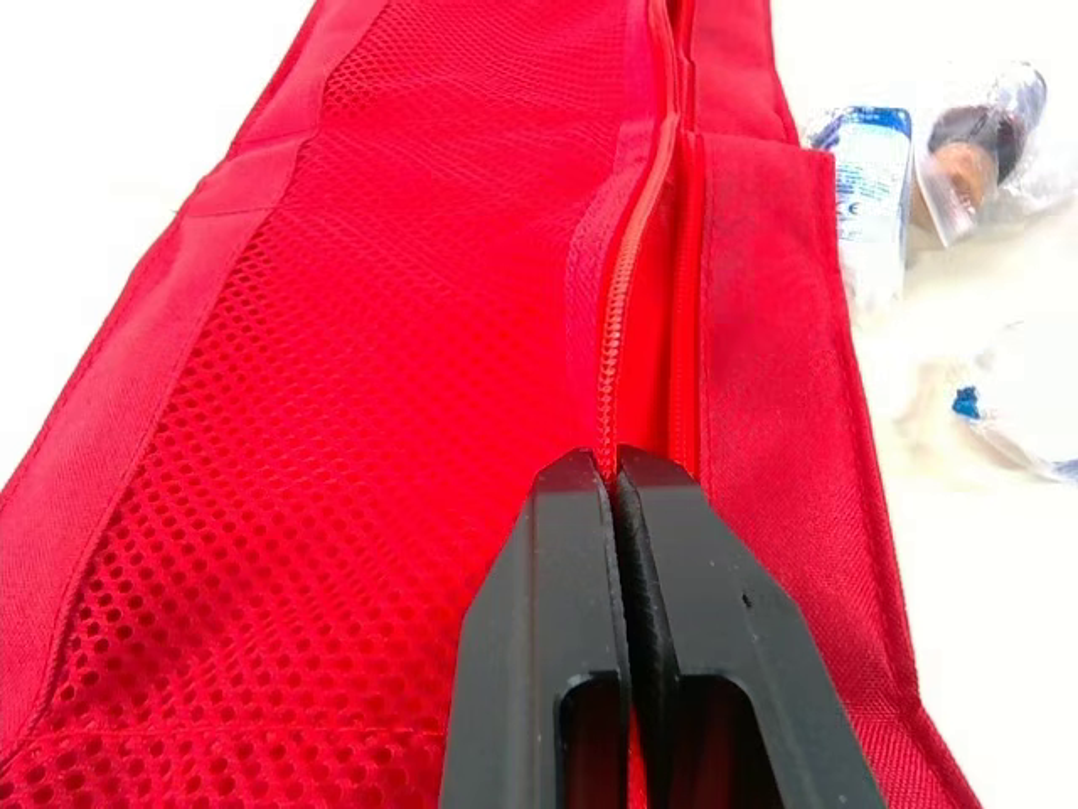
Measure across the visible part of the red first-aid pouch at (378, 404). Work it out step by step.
Physical size ≈ 18.5 cm
Edges: (56, 404), (863, 404)
Apparent size = 863 - 56 = 807 px
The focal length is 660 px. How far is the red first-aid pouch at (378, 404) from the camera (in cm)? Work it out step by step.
Distance = focal length * physical size / apparent size = 660 * 18.5 / 807 = 15.1 cm
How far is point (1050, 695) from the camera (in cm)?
13.1
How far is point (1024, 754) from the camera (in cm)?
12.2
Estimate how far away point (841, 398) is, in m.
0.14
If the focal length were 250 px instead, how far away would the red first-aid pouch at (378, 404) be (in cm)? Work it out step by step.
Distance = focal length * physical size / apparent size = 250 * 18.5 / 807 = 5.7 cm
